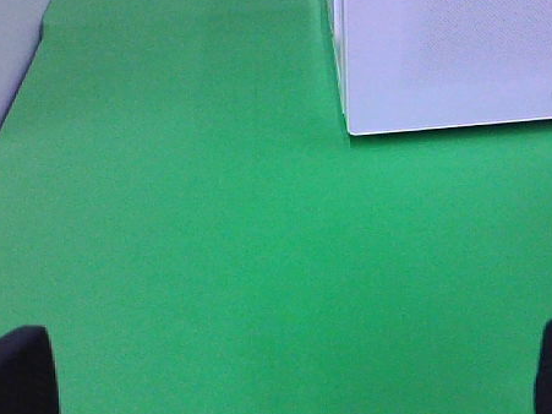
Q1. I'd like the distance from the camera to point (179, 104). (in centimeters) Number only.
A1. 64.0

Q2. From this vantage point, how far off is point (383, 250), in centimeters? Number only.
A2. 46.9

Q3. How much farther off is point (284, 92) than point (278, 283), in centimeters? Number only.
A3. 17.3

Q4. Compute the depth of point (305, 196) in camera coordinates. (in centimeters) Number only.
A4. 52.1

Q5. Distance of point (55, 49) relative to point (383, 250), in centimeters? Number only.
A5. 50.4

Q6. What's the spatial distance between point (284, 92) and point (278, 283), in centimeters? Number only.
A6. 24.8

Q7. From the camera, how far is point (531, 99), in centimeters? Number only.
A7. 52.8

